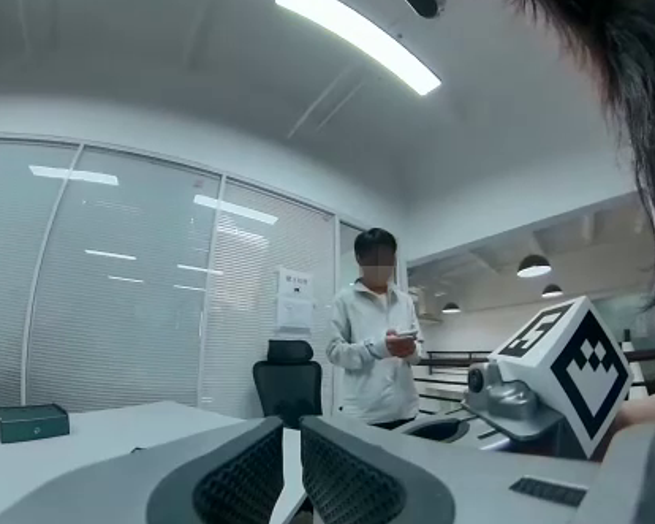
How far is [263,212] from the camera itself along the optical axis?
5.959 feet

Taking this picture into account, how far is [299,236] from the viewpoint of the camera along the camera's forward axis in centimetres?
198.2

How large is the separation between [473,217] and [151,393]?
3234mm

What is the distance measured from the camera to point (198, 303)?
1324mm

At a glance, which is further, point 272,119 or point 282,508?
point 272,119

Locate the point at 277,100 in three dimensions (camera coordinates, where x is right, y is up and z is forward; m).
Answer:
(-0.458, 1.695, 2.279)

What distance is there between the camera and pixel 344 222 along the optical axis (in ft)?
7.826

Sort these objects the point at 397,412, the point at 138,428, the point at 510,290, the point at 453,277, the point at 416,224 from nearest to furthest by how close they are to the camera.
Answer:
the point at 138,428 → the point at 397,412 → the point at 416,224 → the point at 510,290 → the point at 453,277

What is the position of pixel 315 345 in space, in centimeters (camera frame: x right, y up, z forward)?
(-8.3, -65.4, 178.7)

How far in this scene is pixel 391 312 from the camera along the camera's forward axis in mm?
1069

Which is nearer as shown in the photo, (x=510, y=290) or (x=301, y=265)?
(x=301, y=265)

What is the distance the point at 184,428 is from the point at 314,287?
1.398 meters

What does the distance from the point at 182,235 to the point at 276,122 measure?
149.2 centimetres

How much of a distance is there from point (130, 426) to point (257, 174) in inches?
73.88

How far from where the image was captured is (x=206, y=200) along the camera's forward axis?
154.6 cm

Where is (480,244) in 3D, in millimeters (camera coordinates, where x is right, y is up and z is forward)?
(1653, 228, 2467)

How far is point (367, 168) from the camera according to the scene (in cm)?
291.7

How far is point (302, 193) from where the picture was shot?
2142mm

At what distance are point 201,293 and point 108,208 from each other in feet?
2.669

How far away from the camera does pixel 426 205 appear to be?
2.959 meters

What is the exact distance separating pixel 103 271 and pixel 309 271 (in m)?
1.453

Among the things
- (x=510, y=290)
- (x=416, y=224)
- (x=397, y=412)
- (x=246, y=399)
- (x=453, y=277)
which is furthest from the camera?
(x=453, y=277)
